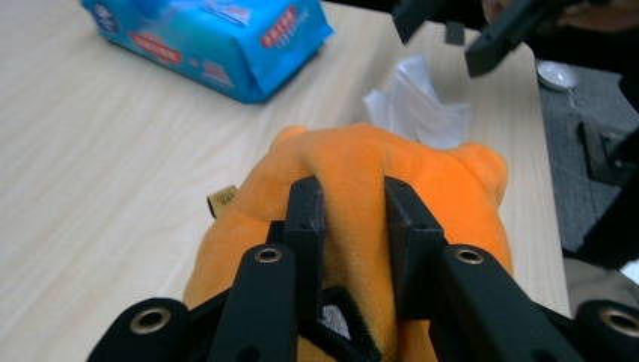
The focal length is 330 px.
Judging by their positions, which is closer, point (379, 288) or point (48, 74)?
point (379, 288)

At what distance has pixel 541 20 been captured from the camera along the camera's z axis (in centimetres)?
17.7

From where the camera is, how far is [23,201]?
218 millimetres

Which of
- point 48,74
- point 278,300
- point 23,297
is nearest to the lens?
point 278,300

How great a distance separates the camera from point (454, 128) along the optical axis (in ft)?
0.759

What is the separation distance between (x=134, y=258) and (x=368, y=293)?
0.554 feet

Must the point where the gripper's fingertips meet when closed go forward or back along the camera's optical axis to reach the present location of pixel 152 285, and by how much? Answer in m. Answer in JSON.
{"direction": "forward", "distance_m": 0.075}

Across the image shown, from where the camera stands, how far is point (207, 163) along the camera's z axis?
242 mm

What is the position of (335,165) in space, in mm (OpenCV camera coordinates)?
(5, -6, 114)

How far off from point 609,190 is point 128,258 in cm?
136.2

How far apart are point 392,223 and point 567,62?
1.506 metres

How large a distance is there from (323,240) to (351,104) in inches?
8.47

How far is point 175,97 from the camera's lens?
0.284 meters

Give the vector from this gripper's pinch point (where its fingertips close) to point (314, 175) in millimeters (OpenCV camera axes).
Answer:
(-11, -9, 2)

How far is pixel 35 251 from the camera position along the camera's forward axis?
19.8 cm

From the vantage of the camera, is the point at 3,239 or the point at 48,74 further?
the point at 48,74

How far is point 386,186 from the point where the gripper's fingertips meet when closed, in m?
0.016

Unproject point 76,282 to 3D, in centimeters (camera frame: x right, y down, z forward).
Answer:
(-14.1, 5.9, 18.8)

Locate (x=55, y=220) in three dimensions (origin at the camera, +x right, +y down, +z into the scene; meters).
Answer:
(-0.172, 0.026, 0.211)

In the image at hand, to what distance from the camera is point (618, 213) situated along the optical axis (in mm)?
361

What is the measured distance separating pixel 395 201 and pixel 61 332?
19.3 centimetres

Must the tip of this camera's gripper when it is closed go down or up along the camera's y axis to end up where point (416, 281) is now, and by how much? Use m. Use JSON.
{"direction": "down", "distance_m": 0.017}

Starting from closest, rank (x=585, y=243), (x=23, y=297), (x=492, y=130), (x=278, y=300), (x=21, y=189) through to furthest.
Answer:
(x=278, y=300)
(x=23, y=297)
(x=21, y=189)
(x=492, y=130)
(x=585, y=243)

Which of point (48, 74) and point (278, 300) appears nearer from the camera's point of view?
point (278, 300)

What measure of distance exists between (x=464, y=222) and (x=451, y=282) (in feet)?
0.159

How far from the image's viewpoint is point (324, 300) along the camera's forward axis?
8.9cm

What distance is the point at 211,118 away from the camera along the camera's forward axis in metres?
0.270
